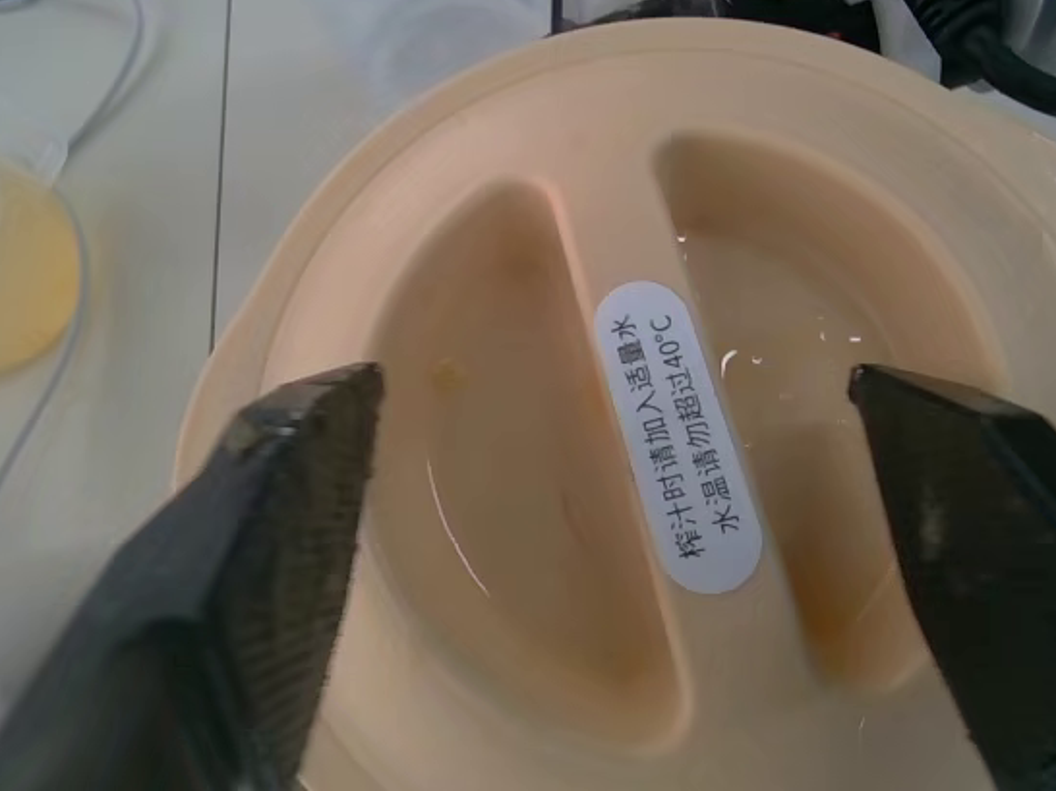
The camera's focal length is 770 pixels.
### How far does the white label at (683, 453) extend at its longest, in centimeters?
4.1cm.

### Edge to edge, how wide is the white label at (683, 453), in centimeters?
1.3cm.

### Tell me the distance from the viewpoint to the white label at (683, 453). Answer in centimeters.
9.5cm.

